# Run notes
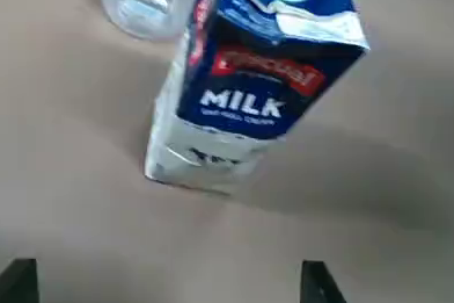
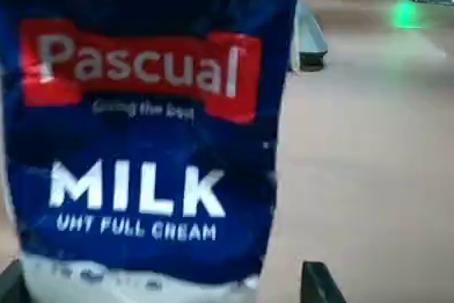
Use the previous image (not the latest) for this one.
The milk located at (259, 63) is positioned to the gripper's right.
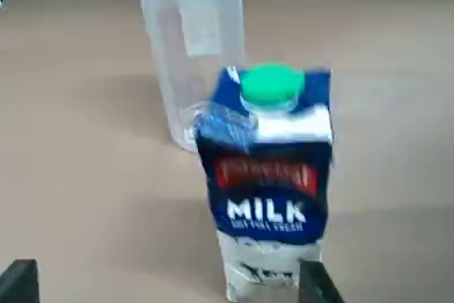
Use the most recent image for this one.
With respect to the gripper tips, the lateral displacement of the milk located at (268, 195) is 2 inches to the right.
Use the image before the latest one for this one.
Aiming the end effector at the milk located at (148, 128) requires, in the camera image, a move up.
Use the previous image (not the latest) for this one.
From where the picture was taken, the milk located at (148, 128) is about 4 inches away.
